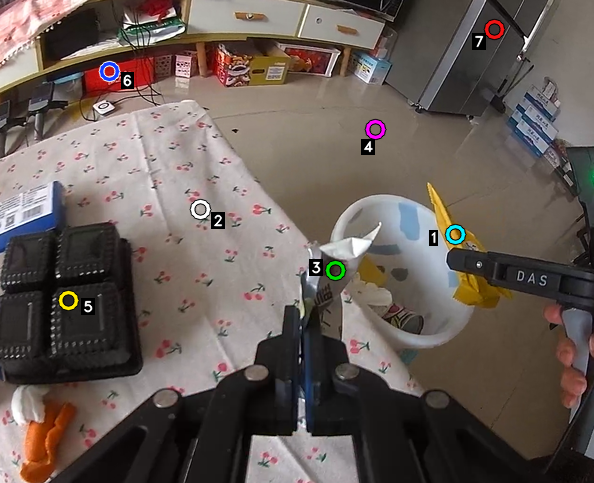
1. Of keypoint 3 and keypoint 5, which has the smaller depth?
Keypoint 3.
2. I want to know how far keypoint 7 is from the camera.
94.5 cm.
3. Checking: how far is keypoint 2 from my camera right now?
24.8 cm.
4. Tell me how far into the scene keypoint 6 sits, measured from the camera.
76.4 cm.
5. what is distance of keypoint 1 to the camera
21.8 cm.
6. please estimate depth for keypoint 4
109.3 cm.
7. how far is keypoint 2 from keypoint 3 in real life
17.4 cm.
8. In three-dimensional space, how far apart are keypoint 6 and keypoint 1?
117.0 cm.
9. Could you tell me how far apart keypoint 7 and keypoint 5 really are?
183.6 cm.
